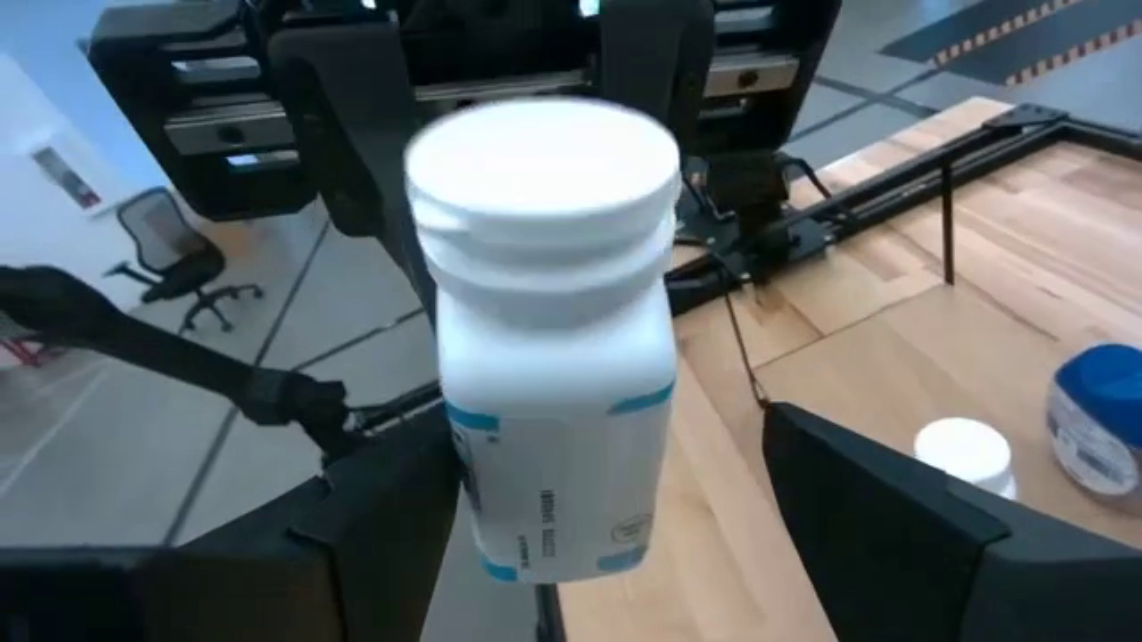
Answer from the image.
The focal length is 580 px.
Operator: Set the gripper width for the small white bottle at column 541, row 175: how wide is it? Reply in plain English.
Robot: I'd put it at 3.3 centimeters.
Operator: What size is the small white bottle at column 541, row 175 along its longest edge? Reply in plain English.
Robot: Roughly 8.5 centimeters.
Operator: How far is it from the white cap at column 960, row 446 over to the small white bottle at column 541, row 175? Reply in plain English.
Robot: Around 33.4 centimeters.
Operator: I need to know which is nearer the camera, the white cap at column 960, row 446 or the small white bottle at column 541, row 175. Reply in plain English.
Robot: Looks like the small white bottle.
